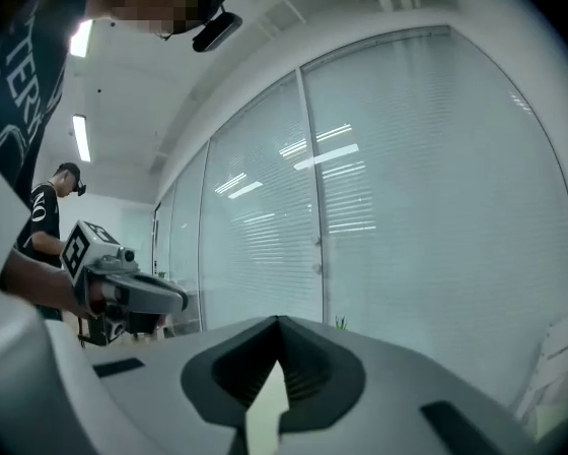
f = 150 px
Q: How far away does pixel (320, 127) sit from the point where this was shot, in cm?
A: 69.2
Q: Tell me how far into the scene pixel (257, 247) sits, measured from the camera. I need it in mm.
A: 832
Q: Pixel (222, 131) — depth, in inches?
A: 51.2
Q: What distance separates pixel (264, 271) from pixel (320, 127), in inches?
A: 31.2
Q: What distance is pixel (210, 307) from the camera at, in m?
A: 1.069
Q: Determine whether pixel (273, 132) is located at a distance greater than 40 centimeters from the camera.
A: yes
